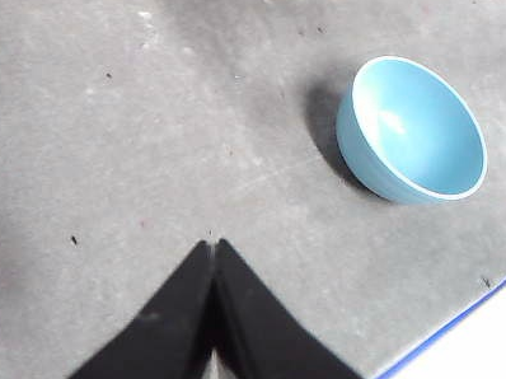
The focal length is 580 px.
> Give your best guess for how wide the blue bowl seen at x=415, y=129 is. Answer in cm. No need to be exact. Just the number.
12
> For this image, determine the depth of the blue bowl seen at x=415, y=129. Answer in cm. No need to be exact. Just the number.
49
